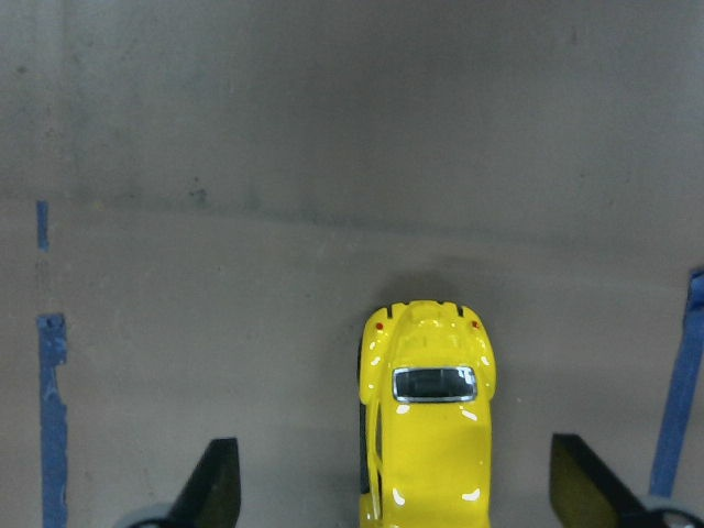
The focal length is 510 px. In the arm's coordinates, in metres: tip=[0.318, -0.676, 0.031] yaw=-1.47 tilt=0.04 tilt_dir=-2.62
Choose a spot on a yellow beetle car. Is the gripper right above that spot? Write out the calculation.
Yellow beetle car: at (428, 440)
Where the gripper would land: (393, 451)
Offset right in the picture: about 0.011 m
Offset up in the picture: about 0.006 m
Picture right, in the arm's axes = (cos(yaw), sin(yaw)) = (cos(-1.47), sin(-1.47)) = (0.101, -0.995)
Picture up, in the arm's axes = (-sin(yaw), cos(yaw)) = (0.995, 0.101)
Move = offset right * picture right + offset up * picture up = 0.011 * (0.101, -0.995) + 0.006 * (0.995, 0.101) = (0.007, -0.010) m
Goal = tip + move = (0.318, -0.676) + (0.007, -0.010) = (0.325, -0.686) m
Distance to move = sqrt(0.007^2 + (-0.010)^2) = 0.012 m
Lined up (within 0.02 m)? 0.012 < 0.02, so yes
